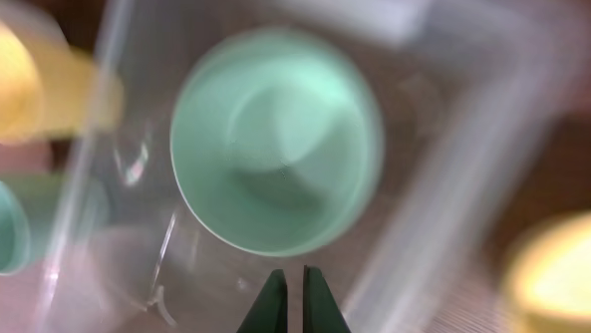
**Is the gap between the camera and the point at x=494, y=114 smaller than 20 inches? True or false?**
true

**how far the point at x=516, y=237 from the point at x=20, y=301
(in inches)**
19.5

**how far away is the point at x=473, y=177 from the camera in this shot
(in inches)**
8.2

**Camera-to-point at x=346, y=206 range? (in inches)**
9.2

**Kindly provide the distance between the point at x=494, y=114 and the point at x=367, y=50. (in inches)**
3.5

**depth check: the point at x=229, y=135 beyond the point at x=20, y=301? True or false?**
false

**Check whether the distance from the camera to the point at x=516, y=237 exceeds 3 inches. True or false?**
true

